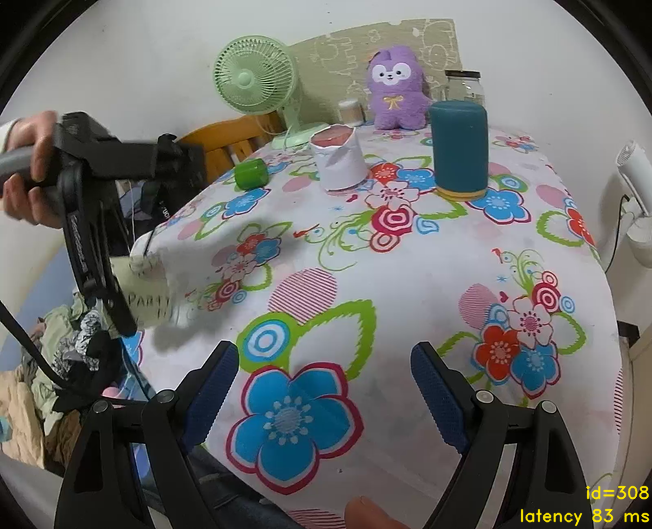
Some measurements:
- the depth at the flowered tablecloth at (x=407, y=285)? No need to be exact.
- Around 185 mm
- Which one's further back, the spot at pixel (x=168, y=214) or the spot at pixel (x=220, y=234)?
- The spot at pixel (x=168, y=214)
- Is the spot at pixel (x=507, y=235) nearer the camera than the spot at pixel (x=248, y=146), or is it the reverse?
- The spot at pixel (x=507, y=235)
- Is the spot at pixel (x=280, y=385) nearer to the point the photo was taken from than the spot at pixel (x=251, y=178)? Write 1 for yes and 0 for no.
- 1
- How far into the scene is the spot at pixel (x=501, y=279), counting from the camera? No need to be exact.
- Around 161 mm
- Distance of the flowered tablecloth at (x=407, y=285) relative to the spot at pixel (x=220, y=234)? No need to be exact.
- Around 261 mm
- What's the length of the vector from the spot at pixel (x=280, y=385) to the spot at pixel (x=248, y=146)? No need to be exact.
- Around 864 mm
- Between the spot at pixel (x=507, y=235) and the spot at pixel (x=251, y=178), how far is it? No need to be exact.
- Around 382 mm
